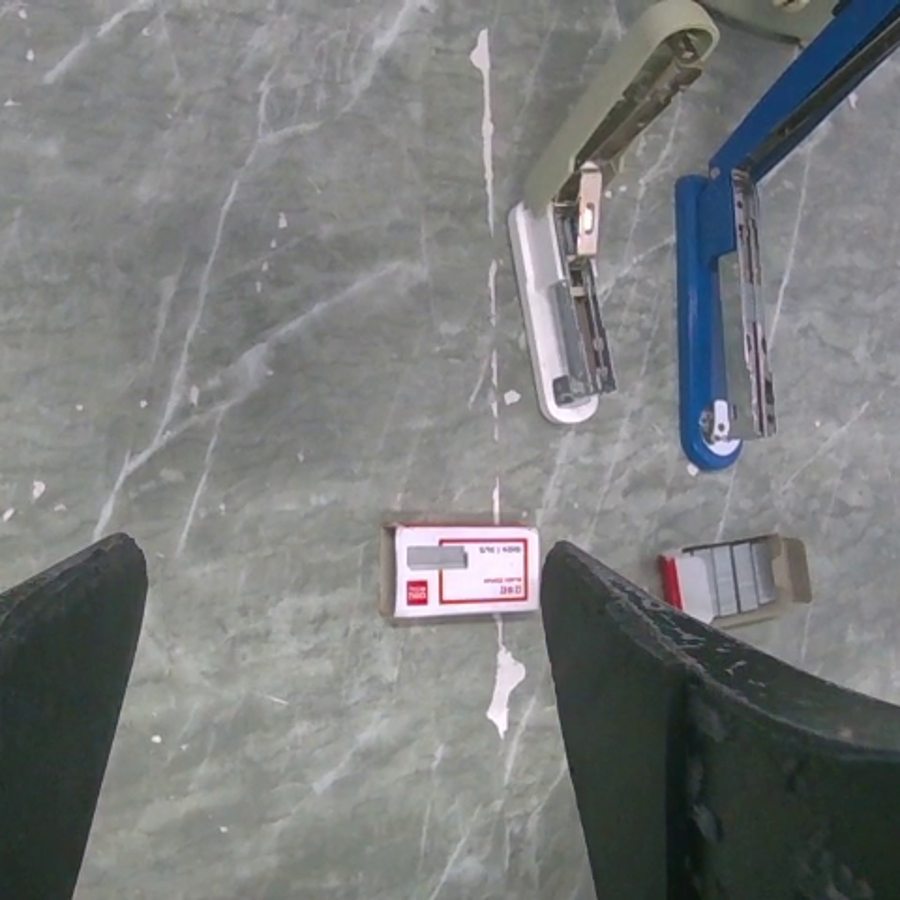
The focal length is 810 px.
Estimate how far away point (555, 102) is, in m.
0.397
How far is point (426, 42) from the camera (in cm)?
37.1
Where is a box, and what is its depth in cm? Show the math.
Position in the image: (735, 582)
Endpoints: (729, 542), (742, 623)
Apparent size = √((742 - 729)² + (623 - 542)²) = 82 px
Actual size ≈ 4.3 cm
Distance from the camera = focal length × actual size / apparent size = 810 × 4.3 / 82 = 42.5 cm
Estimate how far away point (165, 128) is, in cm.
32.0
